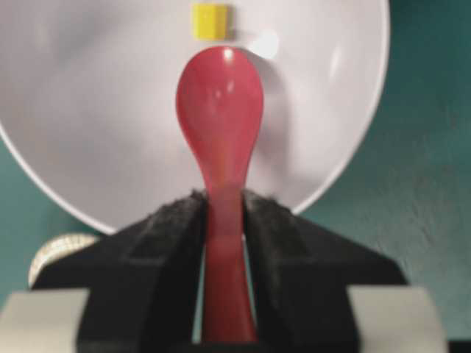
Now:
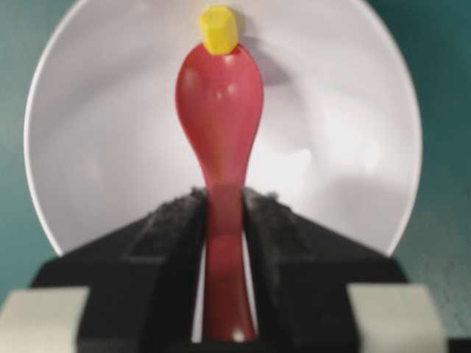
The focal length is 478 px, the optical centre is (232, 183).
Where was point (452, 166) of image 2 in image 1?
[429, 67]
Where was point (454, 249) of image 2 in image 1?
[427, 154]
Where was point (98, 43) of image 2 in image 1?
out of view
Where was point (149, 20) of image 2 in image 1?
out of view
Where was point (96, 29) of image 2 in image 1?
out of view
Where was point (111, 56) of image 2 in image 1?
out of view
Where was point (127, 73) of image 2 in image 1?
out of view
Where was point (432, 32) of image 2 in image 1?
out of view
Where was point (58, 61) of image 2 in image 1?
out of view
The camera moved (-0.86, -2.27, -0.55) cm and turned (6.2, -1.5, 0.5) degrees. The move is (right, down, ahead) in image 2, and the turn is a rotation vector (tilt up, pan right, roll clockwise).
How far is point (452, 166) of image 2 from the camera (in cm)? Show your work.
Same point in image 1: (429, 67)
Lens distortion: small
Corrected for the turn = (429, 67) rotated by (-6.2, 1.5, -0.5) degrees = (439, 118)
Parallax in y = 118 - 166 = -48 px
Pixels from centre = 118 - 183 = -65 px
Depth = (focal length * move down - pixels from centre * move ahead) / parallax = (478 * (-2.27) - (-65) * (-0.55)) / (-48) = (-1085.06 - 35.75) / (-48) = -1120.81 / (-48) = 23.4 cm
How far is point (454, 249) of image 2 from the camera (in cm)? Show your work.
Same point in image 1: (427, 154)
Lens distortion: small
Corrected for the turn = (427, 154) rotated by (-6.2, 1.5, -0.5) degrees = (442, 204)
Parallax in y = 204 - 249 = -45 px
Pixels from centre = 204 - 183 = 21 px
Depth = (focal length * move down - pixels from centre * move ahead) / parallax = (478 * (-2.27) - 21 * (-0.55)) / (-45) = (-1085.06 - (-11.55)) / (-45) = -1073.51 / (-45) = 23.9 cm
